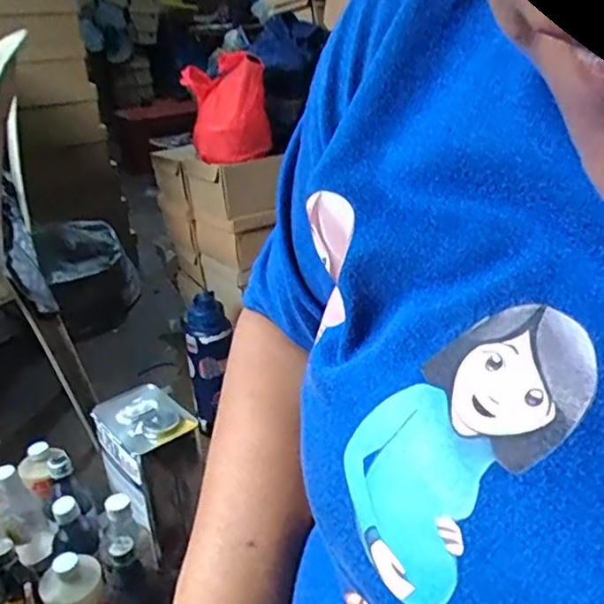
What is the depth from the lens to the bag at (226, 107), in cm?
113.6
